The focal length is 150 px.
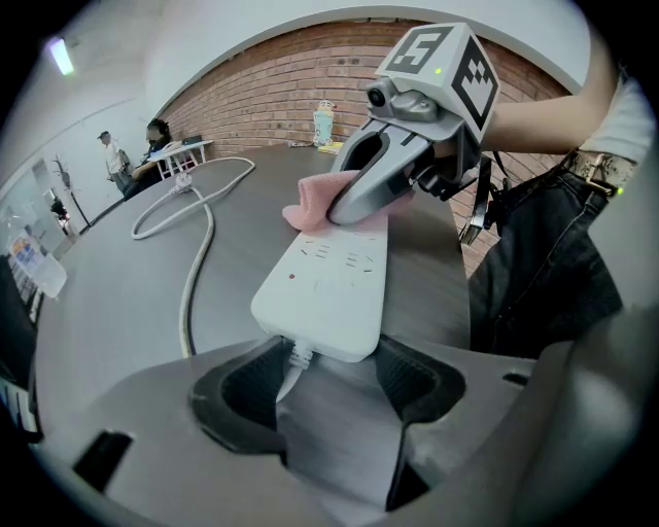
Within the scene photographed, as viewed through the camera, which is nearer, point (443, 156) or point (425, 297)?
point (443, 156)

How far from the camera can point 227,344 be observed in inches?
3.81

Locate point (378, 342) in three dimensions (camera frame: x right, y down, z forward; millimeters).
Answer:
(30, 52, 91)

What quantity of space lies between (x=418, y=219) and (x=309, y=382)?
0.288 meters

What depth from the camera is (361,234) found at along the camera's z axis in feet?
0.505

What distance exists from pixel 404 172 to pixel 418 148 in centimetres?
2.0

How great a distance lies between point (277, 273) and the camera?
0.111 metres

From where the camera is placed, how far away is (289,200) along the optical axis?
24.8 cm

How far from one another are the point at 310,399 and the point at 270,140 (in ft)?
4.275

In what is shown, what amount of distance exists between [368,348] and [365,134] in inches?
7.19

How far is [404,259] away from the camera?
0.586ft

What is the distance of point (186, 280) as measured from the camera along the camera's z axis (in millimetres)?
121

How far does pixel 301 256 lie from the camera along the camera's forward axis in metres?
0.124

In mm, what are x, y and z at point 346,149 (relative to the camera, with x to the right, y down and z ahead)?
(16, -116, 142)

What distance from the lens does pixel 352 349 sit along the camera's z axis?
0.082 m

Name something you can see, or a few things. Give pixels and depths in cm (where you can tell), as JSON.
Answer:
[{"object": "white cable", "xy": [192, 277]}, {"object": "power strip", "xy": [331, 277], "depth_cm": 11.4}]

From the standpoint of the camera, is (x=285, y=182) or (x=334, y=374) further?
(x=285, y=182)

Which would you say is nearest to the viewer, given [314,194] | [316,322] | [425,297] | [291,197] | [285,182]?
[316,322]
